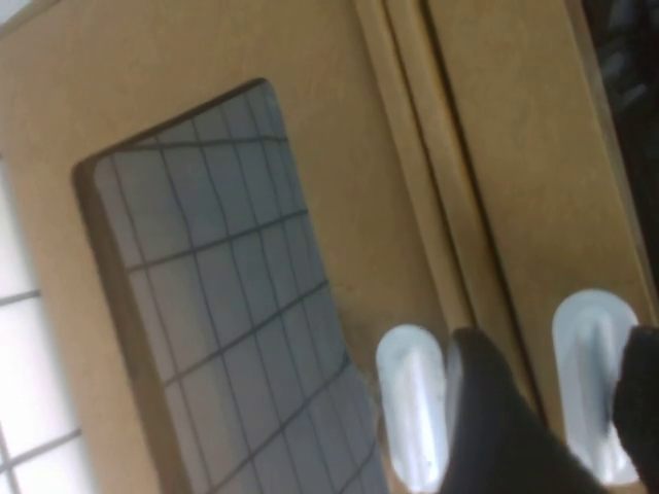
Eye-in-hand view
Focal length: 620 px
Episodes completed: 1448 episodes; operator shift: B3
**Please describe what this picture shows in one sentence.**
The picture shows a tilted close-up of two brown door-like panels with pale rounded handles, a see-through section in the left panel, white tiles at the left edge, and dark gripper fingers at the lower right.

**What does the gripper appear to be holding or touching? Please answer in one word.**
Handle

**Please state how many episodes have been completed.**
A total of 1448 episodes have been completed.

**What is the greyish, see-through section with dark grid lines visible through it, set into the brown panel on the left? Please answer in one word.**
Window

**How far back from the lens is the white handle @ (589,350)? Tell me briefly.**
Seen from the camera, the white handle @ (589,350) lies at a depth of 12.3 centimetres.

